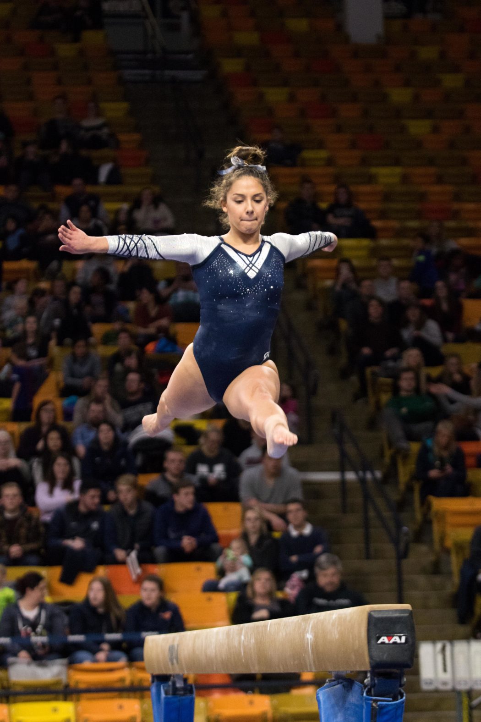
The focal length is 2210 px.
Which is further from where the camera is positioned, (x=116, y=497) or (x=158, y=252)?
(x=116, y=497)

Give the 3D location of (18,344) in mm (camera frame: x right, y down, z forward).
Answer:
(-1960, -141, 19484)

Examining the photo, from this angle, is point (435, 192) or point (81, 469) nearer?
point (81, 469)

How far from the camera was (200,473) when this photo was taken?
1762 centimetres

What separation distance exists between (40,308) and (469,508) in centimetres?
474

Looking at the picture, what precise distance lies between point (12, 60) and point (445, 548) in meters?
13.2

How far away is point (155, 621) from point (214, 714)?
1239mm

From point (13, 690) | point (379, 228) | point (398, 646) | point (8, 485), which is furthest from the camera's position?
point (379, 228)

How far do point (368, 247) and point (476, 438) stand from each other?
5503 millimetres

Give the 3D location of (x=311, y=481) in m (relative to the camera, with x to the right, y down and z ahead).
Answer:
(0.63, 1.07, 19.59)

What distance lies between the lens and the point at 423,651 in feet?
42.1

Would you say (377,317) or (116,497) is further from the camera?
(377,317)

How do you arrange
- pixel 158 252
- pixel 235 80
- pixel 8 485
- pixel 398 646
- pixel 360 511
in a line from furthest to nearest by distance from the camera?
pixel 235 80, pixel 360 511, pixel 8 485, pixel 158 252, pixel 398 646

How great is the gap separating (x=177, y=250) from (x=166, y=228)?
14.5 m

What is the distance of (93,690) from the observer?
1363cm

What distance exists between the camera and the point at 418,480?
1867 cm

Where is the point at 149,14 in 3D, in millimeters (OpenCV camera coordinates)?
(-1407, -5330, 34031)

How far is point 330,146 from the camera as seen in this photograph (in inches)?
1119

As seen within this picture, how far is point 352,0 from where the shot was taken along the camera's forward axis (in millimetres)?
32594

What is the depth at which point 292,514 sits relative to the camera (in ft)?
53.6

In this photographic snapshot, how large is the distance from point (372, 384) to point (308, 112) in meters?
9.14

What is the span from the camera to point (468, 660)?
1299 cm

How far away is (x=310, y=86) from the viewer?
3077 cm
